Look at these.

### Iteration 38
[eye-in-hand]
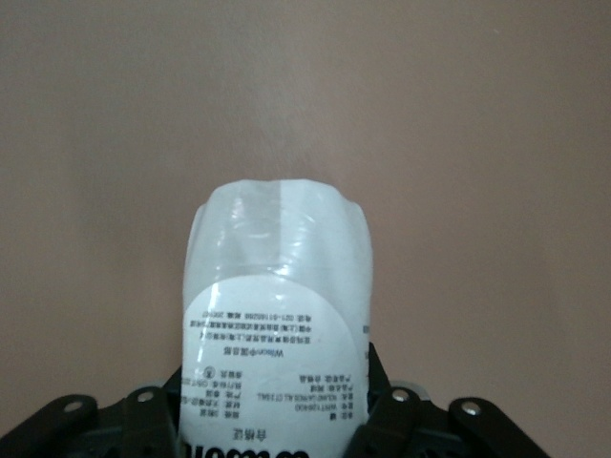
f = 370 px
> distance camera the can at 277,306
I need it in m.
0.113 m.

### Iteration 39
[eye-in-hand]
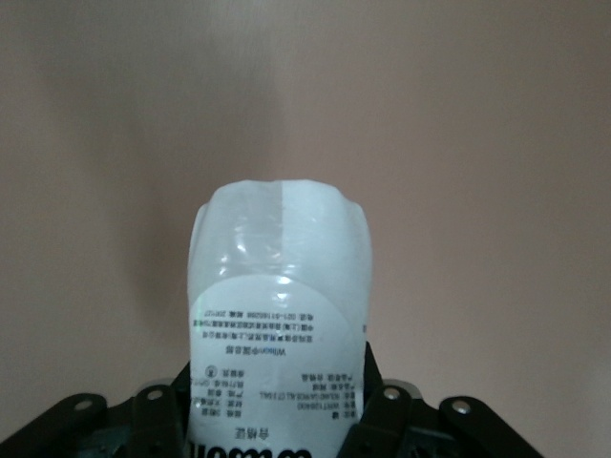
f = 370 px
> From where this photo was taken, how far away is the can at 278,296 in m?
0.112 m.
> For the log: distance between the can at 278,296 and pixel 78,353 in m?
0.254 m.
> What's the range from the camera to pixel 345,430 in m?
0.110 m.
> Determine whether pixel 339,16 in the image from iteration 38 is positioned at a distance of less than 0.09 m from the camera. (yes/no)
No.
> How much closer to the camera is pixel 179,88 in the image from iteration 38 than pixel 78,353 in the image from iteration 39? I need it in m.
0.064 m.
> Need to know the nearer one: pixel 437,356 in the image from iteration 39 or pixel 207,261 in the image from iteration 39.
Pixel 207,261 in the image from iteration 39.
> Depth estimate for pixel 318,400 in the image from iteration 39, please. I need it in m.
0.108 m.
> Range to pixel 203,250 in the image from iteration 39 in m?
0.121 m.
